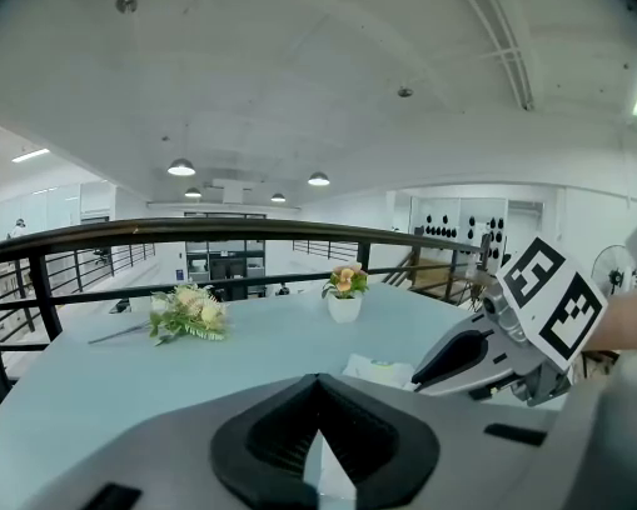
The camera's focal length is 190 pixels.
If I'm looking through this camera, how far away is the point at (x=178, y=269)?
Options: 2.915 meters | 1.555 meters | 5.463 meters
5.463 meters
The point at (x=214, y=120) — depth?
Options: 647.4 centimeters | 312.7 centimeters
312.7 centimeters
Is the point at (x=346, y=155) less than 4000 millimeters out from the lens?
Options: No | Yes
No
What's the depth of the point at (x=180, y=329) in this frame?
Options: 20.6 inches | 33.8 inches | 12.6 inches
12.6 inches
